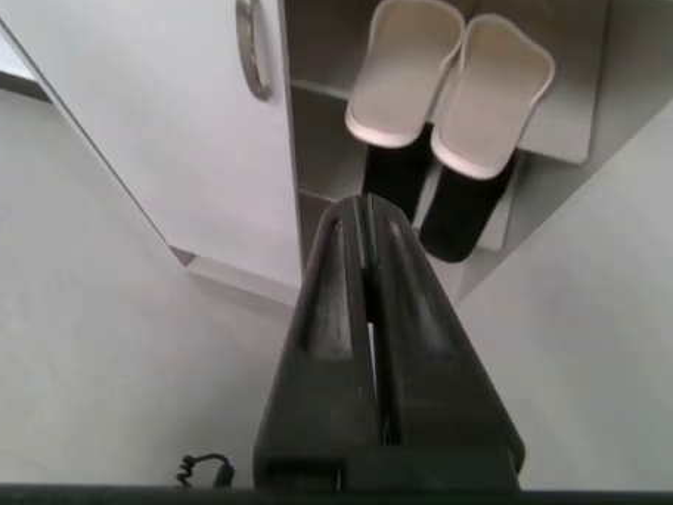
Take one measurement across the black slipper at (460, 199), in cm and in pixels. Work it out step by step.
Real size ≈ 7.7 cm
Opposite edges: (436, 190), (491, 212)
Apparent size = sqrt((491 - 436)^2 + (212 - 190)^2) = 59 px
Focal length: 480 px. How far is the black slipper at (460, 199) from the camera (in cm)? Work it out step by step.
Depth = focal length * real size / apparent size = 480 * 7.7 / 59 = 62.6 cm
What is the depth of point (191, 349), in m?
1.030
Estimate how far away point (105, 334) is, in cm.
103.4
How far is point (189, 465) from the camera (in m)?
0.937
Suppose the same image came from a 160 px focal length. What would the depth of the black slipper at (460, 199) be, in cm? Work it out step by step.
Depth = focal length * real size / apparent size = 160 * 7.7 / 59 = 20.9 cm
